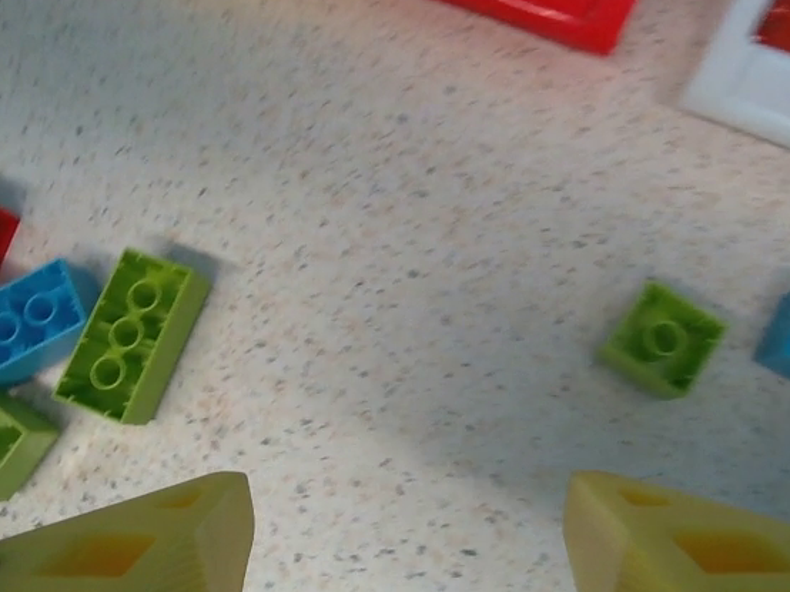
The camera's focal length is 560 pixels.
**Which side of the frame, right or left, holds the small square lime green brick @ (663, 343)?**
right

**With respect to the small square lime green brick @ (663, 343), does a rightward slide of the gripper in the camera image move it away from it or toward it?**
toward it

